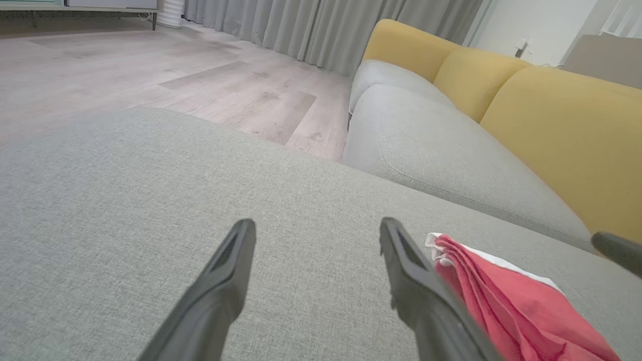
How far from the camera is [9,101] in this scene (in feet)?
3.465

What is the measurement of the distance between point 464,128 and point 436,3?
2825mm

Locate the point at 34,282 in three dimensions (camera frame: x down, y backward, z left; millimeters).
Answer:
(65, -189, 184)

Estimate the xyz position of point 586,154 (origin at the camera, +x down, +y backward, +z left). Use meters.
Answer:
(-0.074, -0.893, -0.757)

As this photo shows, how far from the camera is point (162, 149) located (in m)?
0.370

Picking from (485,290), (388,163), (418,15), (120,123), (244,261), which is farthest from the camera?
(418,15)

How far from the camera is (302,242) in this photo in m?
0.289

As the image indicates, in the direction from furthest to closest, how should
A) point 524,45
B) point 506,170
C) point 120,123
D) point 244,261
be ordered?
point 524,45 → point 506,170 → point 120,123 → point 244,261

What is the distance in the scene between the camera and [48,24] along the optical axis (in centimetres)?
193.2

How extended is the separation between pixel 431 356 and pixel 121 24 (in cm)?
313.6

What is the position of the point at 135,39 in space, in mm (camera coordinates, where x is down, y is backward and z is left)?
(-1007, -2252, 1319)

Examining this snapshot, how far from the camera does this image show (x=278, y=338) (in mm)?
204

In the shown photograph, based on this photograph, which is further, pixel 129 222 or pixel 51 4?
pixel 51 4

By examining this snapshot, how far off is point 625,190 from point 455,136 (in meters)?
0.429

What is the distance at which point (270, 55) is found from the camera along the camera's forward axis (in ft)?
11.111

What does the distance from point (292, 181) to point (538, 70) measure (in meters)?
1.468

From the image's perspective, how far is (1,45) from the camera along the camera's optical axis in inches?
56.11

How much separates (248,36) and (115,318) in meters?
3.958

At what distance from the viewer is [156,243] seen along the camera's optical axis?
0.241 meters

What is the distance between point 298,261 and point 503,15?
10.358ft

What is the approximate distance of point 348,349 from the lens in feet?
0.696

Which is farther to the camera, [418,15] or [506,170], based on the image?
[418,15]

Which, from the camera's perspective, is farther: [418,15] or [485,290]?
[418,15]
